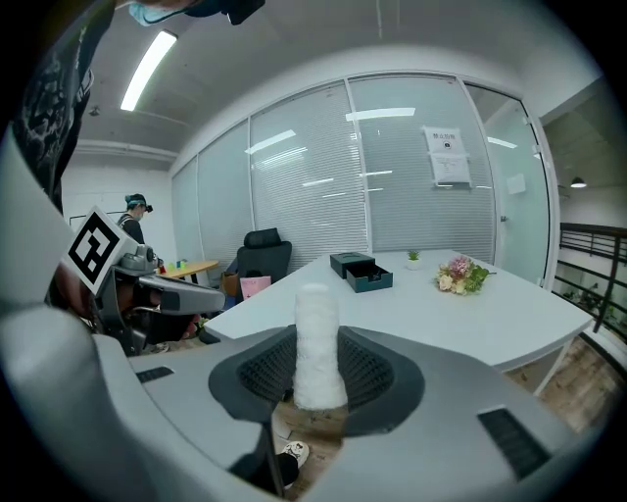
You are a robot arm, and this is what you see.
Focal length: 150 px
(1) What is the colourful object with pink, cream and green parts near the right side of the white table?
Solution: A bouquet of flowers.
(2) How much farther than the spot at pixel 317,343 is point 280,251 from the camera?
Solution: Point 280,251 is farther by 1.194 meters.
(3) Camera distance of point 202,275?
Solution: About 2.050 meters from the camera.
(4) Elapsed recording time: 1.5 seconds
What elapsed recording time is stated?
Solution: The stated elapsed recording time is 1.5 seconds.
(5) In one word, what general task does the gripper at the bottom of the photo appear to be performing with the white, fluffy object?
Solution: Holding
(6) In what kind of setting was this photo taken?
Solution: The photo was taken in an indoor office-like room with glass partition walls.
